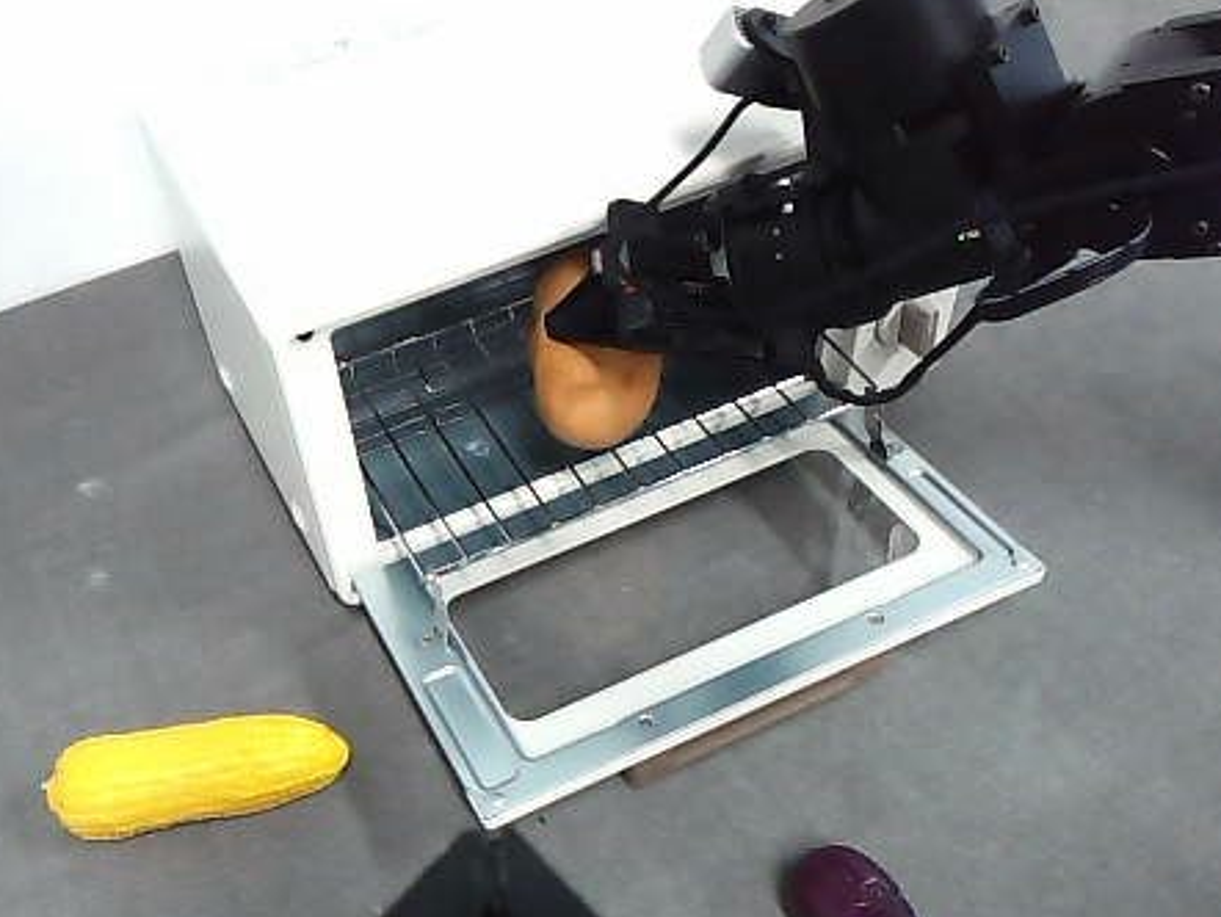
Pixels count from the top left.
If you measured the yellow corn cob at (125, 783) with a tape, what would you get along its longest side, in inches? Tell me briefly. close to 5 inches
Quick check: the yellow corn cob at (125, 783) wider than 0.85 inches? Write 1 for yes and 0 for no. 1
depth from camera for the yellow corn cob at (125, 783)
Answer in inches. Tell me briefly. Depth: 22 inches.
